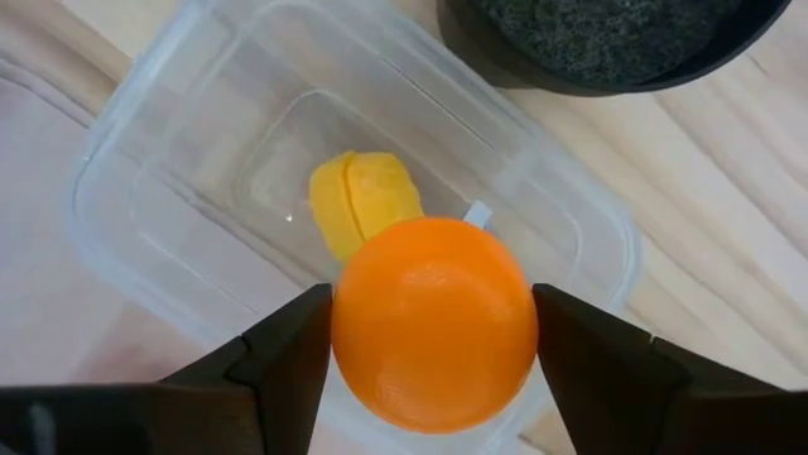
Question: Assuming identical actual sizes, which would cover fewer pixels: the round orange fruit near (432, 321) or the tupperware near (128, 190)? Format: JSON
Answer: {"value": "the tupperware"}

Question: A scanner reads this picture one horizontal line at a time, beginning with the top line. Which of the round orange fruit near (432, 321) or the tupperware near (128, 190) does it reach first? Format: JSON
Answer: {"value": "the tupperware"}

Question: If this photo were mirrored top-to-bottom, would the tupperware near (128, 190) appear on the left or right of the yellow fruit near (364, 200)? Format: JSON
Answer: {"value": "left"}

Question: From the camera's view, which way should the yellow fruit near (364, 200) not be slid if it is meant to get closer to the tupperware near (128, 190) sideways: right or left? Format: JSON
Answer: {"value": "right"}

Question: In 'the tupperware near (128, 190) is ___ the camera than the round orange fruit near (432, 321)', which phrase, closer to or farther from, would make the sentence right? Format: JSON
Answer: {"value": "farther from"}

